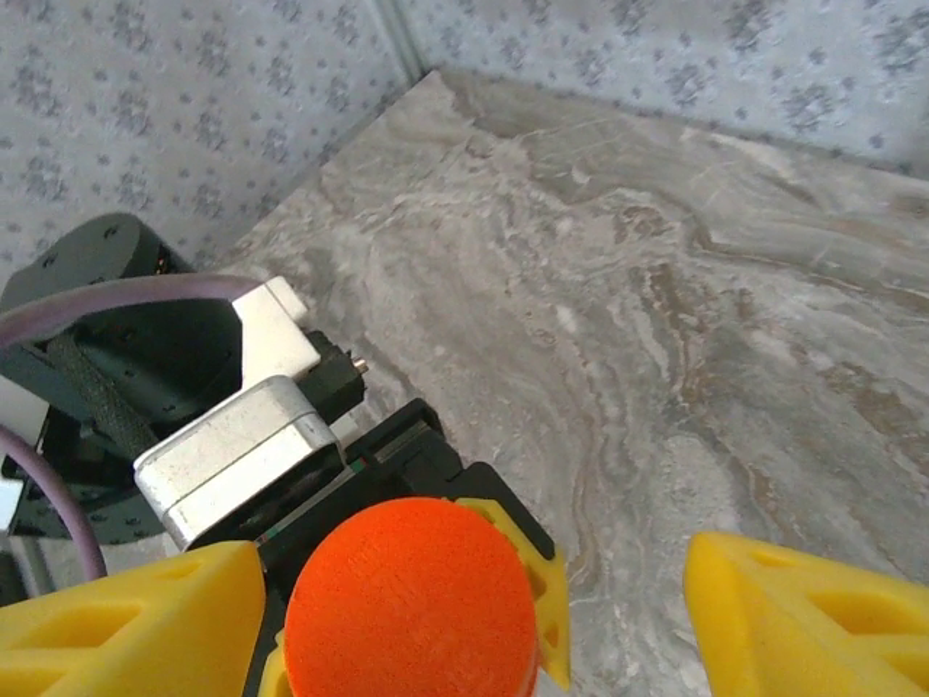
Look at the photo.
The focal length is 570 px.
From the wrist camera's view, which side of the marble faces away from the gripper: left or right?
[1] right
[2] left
1
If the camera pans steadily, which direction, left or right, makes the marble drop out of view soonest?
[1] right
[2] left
2
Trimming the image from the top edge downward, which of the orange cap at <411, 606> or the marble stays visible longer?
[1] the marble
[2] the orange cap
2
